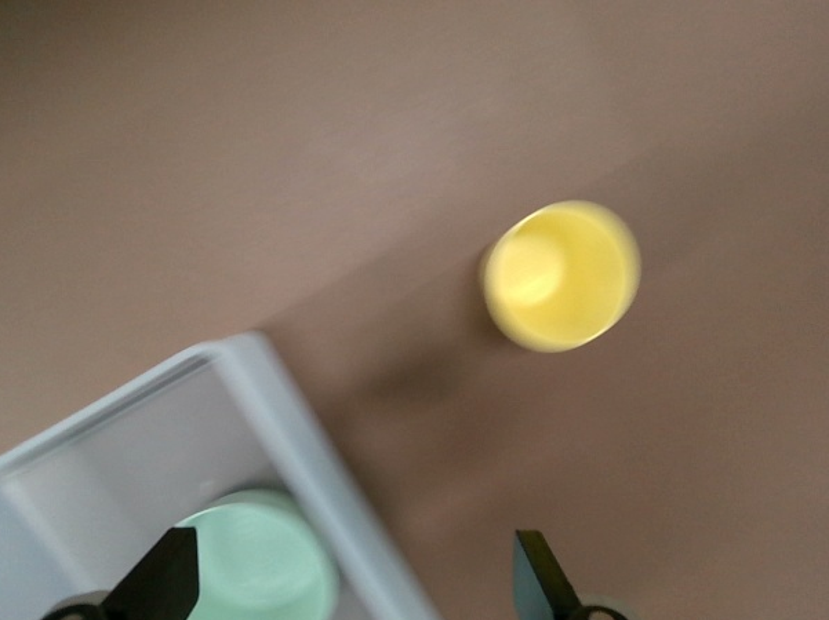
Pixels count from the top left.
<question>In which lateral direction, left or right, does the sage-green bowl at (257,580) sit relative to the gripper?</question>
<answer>left</answer>
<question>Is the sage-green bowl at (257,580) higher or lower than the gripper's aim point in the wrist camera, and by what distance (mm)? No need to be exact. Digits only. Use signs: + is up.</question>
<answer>-145</answer>
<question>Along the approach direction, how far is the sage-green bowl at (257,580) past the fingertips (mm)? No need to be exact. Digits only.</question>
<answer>230</answer>
